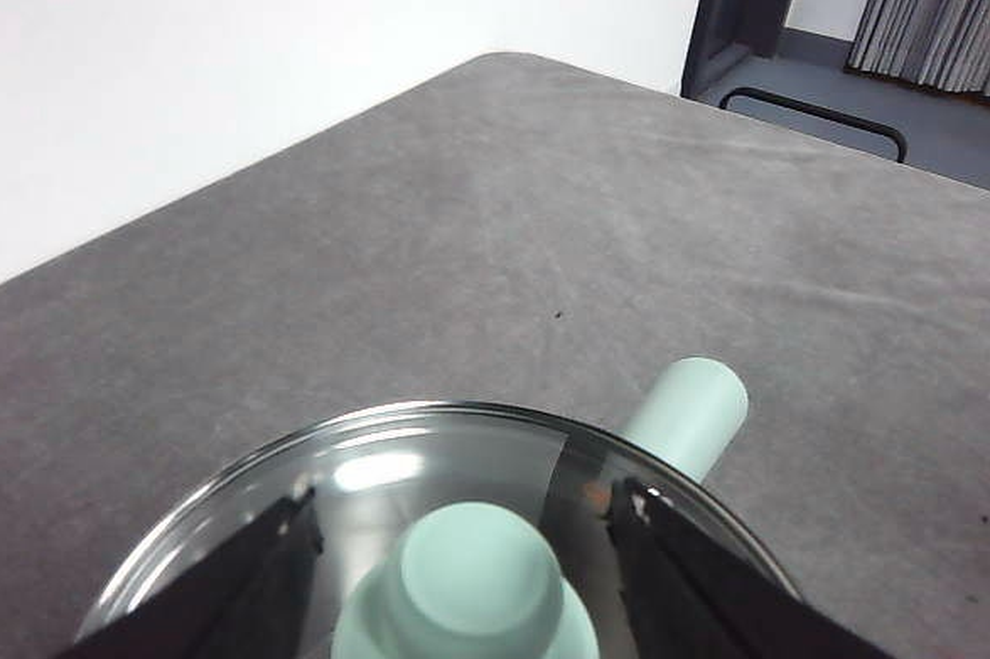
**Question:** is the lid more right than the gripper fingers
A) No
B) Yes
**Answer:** A) No

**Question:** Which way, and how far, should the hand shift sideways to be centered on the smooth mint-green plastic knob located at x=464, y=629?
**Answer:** left: 0.1 centimeters

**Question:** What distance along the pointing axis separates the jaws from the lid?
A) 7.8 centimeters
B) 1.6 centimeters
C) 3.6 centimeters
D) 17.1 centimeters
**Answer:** A) 7.8 centimeters

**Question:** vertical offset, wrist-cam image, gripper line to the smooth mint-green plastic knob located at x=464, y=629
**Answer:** down: 1.9 centimeters

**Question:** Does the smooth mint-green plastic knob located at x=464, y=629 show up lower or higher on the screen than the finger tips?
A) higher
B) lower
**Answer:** B) lower

